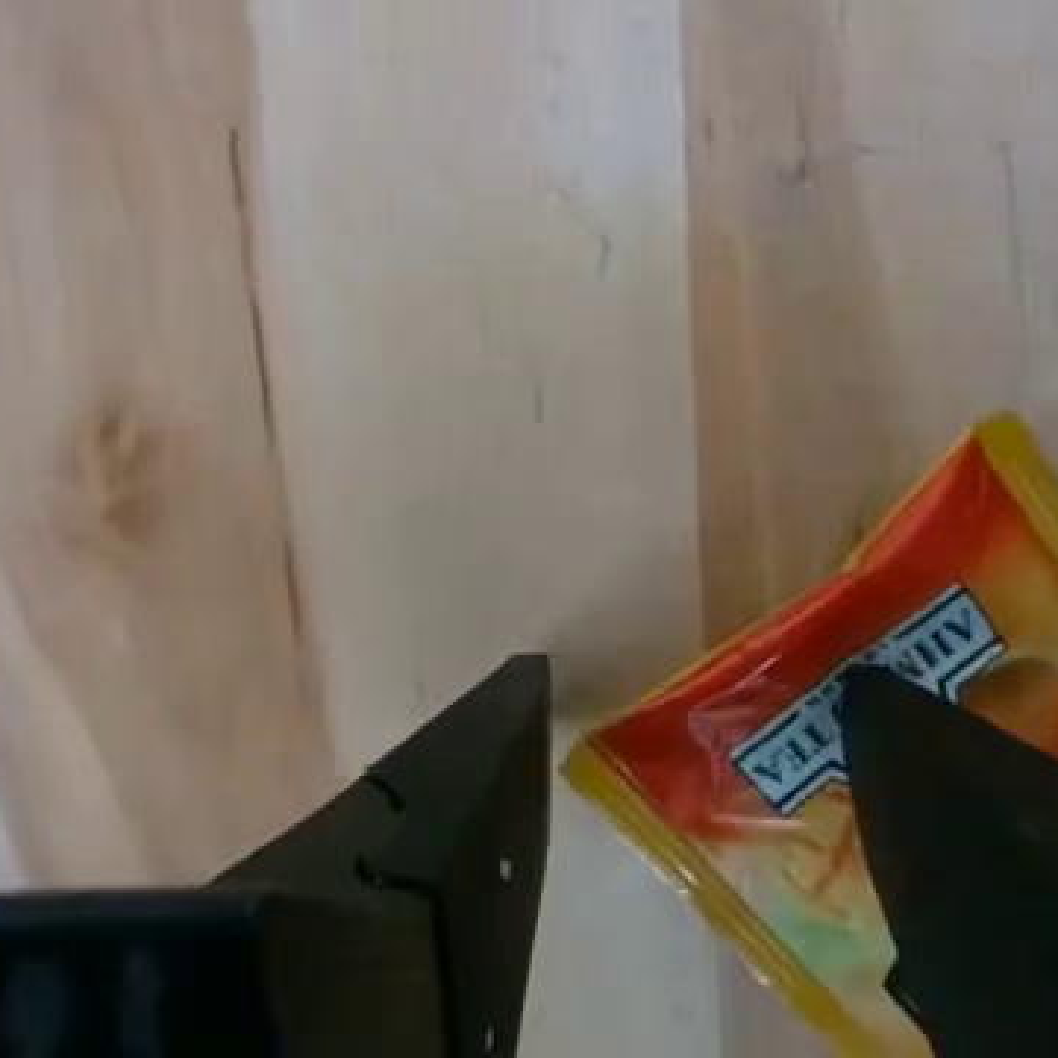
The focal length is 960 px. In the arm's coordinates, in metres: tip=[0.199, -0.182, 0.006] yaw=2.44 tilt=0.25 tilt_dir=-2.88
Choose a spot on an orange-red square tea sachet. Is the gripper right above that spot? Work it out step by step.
Orange-red square tea sachet: pixel (1035, 601)
Where the gripper would land: (713, 703)
Offset right in the image ≈ 0.037 m
Offset up in the image ≈ 0.012 m
Image right, in the arm's axes = (cos(yaw), sin(yaw)) = (cos(2.44), sin(2.44)) = (-0.764, 0.645)
Image up, in the arm's axes = (-sin(yaw), cos(yaw)) = (-0.645, -0.764)
Move = offset right × image right + offset up × image up = 0.037 × (-0.764, 0.645) + 0.012 × (-0.645, -0.764) = (-0.036, 0.015) m
Target = tip + move = (0.199, -0.182) + (-0.036, 0.015) = (0.163, -0.167) m
Distance to move = √((-0.036)² + 0.015²) = 0.039 m
Lined up (within 0.02 m)? 0.039 ≥ 0.02, so no
